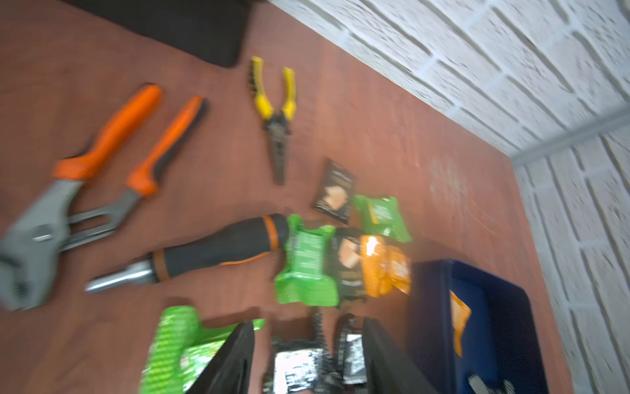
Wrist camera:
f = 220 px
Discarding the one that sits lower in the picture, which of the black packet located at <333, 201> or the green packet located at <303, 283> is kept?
the black packet
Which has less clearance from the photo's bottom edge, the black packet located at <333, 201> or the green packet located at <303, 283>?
the green packet
